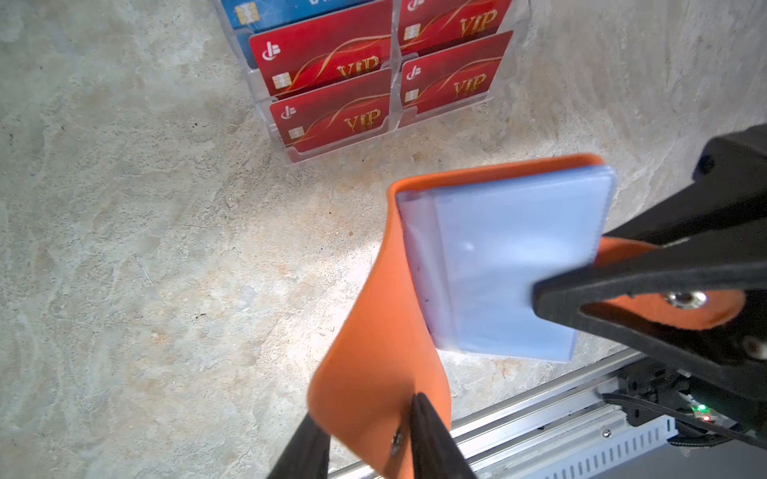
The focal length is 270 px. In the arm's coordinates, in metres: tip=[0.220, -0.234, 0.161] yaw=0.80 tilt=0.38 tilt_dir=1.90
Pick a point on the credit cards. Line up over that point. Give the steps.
Credit cards: pixel (328, 62)
Spot straight below the gripper: (367, 410)
Offset right in the image ~ -0.005 m
Offset up in the image ~ 0.156 m
Image right, in the arm's axes = (cos(yaw), sin(yaw)) = (cos(0.80), sin(0.80)) = (0.697, 0.717)
Image up, in the arm's axes = (-sin(yaw), cos(yaw)) = (-0.717, 0.697)
Move = offset right * image right + offset up * image up = -0.005 * (0.697, 0.717) + 0.156 * (-0.717, 0.697) = (-0.115, 0.105) m
New position = tip + move = (0.220, -0.234) + (-0.115, 0.105) = (0.105, -0.129) m
Distance to move = sqrt((-0.115)**2 + 0.105**2) = 0.156 m
Already lined up (within 0.02 m)? 0.156 >= 0.02, so no
